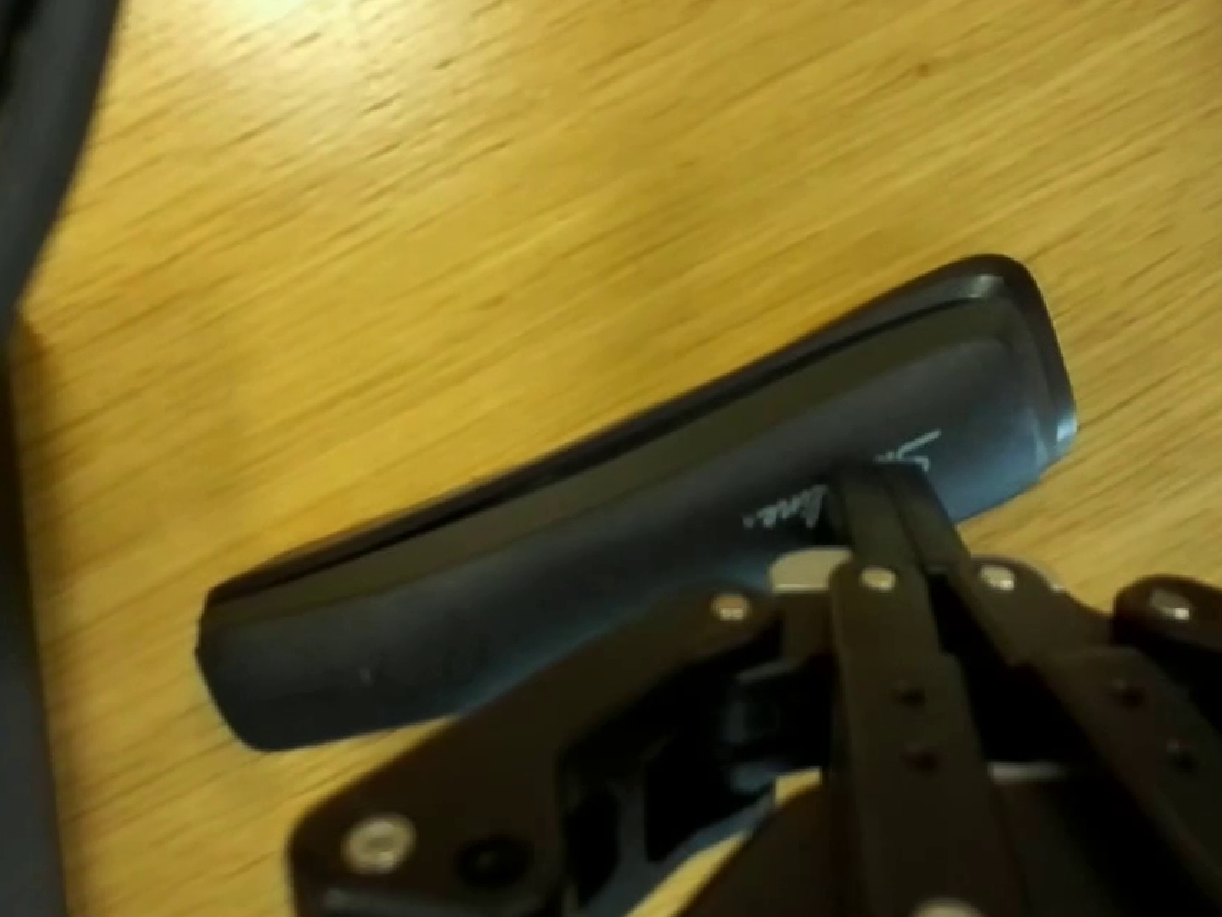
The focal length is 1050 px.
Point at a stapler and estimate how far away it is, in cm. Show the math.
Position in the image: (617, 528)
Edges: (222, 715), (1059, 348)
Apparent size = sqrt((1059 - 222)**2 + (715 - 348)**2) = 914 px
Real size ~ 15.5 cm
Depth = focal length * real size / apparent size = 1050 * 15.5 / 914 = 17.8 cm
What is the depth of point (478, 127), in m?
0.199
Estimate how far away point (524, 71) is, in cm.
19.8
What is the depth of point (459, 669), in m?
0.171
